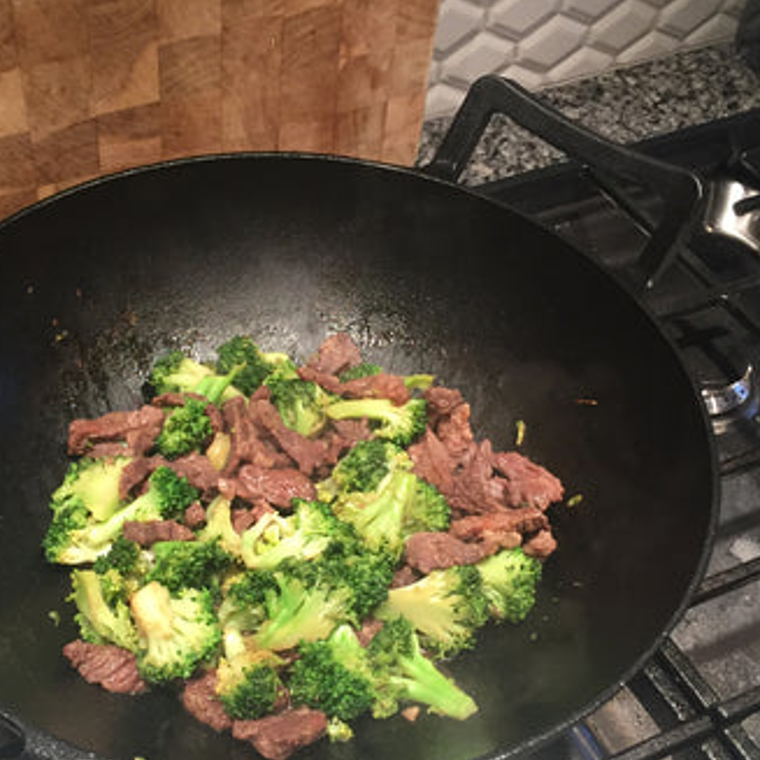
The green broccoli @ <112, 524>, length end to end? Measure in centimetres. Return JSON.
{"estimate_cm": 7.1}
